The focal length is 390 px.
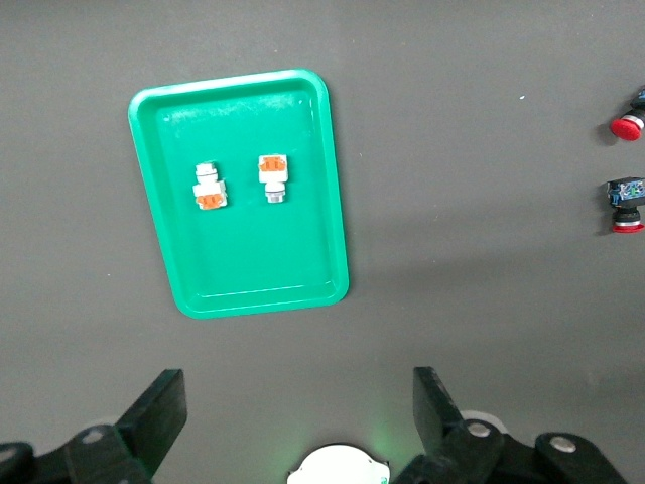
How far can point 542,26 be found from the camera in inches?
19.72

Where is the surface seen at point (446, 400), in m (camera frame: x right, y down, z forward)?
(0.038, 0.049, 0.122)

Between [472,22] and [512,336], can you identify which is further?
[512,336]

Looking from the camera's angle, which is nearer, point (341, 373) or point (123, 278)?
point (123, 278)

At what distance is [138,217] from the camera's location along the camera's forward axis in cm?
57.7

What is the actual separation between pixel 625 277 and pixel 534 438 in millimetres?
324

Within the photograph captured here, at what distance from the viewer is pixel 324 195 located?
55.3 centimetres

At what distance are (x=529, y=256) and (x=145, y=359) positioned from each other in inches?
25.20

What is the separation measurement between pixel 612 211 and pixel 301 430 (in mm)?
613

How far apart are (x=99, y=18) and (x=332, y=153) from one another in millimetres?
346

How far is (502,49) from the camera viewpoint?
1.669ft

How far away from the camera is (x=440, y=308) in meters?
0.621

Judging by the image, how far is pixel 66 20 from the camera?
499mm

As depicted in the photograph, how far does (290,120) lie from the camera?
53.5 cm

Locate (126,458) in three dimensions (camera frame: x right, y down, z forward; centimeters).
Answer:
(-4.7, 5.0, 9.1)

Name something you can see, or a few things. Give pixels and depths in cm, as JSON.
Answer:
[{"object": "green tray", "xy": [262, 252], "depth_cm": 59.2}]

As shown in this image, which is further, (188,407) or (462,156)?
(188,407)

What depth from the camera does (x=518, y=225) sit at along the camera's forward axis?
58.0 centimetres
